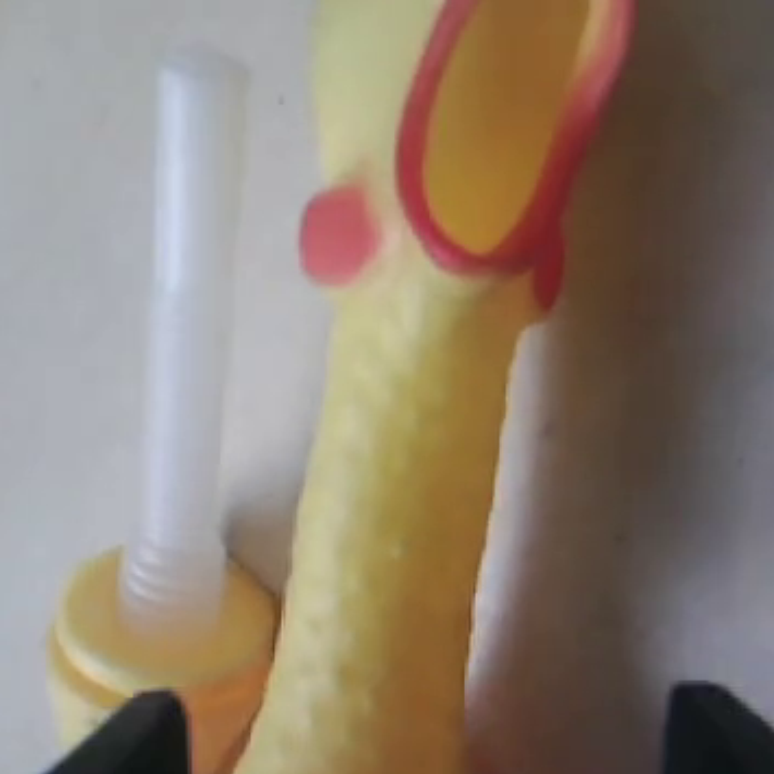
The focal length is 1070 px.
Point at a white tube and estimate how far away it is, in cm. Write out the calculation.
Location: (175, 557)
Opposite edges: (168, 634), (212, 54)
Apparent span = sqrt((212 - 168)^2 + (634 - 54)^2) = 582 px
True span ≈ 9.9 cm
Depth = focal length * true span / apparent span = 1070 * 9.9 / 582 = 18.2 cm
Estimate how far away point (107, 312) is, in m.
0.218
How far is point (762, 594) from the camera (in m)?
0.140
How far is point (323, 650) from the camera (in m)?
0.131
